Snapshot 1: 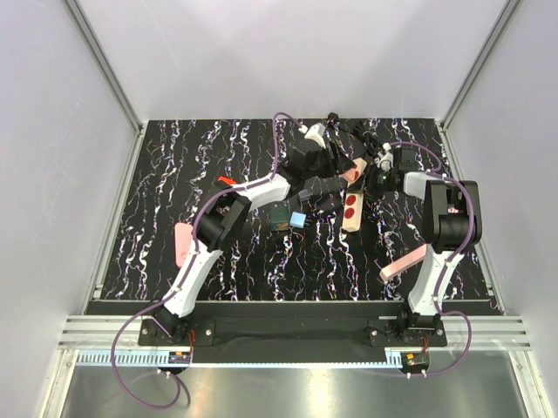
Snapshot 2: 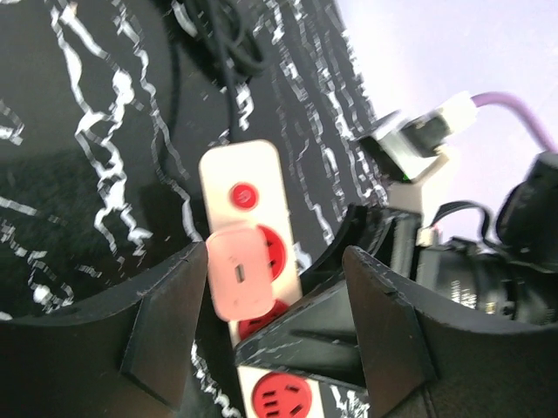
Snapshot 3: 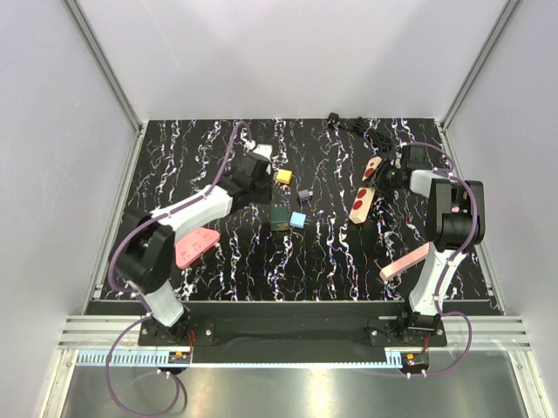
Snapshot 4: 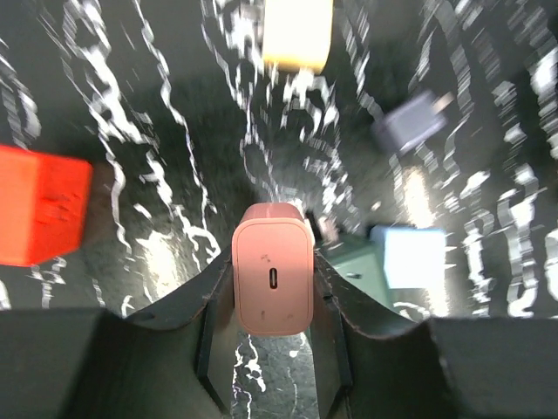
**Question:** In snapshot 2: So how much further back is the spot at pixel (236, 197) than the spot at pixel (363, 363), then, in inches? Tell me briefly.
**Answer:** 2.8 inches farther.

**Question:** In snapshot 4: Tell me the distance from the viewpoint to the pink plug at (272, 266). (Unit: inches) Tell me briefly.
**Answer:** Estimated at 4.7 inches.

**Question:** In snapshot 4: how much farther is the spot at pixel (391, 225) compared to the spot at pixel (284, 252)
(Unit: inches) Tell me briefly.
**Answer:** 5.4 inches, approximately.

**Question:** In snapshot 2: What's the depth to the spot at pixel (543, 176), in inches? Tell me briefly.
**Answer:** About 7.2 inches from the camera.

